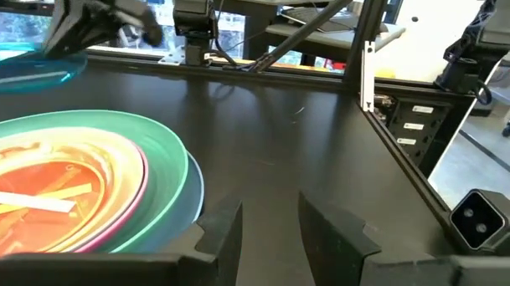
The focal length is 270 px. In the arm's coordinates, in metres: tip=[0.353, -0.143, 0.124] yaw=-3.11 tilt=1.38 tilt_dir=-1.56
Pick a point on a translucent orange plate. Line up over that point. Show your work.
Translucent orange plate: pixel (56, 186)
Spot straight below the gripper: below the image
Error right in the image ≈ -0.175 m
Error up in the image ≈ 0.114 m
Image right, in the arm's axes = (cos(yaw), sin(yaw)) = (cos(-3.11), sin(-3.11)) = (-1.000, -0.032)
Image up, in the arm's axes = (-sin(yaw), cos(yaw)) = (0.032, -1.000)
Move = error right × image right + error up × image up = -0.175 × (-1.000, -0.032) + 0.114 × (0.032, -1.000) = (0.179, -0.108) m
Goal = tip + move = (0.353, -0.143) + (0.179, -0.108) = (0.532, -0.251) m
Length of the move = √(0.179² + (-0.108)²) = 0.209 m
Lined up already (within 0.02 m)? 0.209 ≥ 0.02, so no
